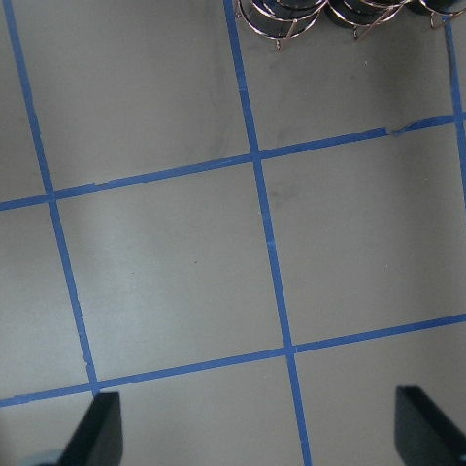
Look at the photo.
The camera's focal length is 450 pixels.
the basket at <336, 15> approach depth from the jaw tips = 32.3 centimeters
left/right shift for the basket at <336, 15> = 10.5 centimeters to the right
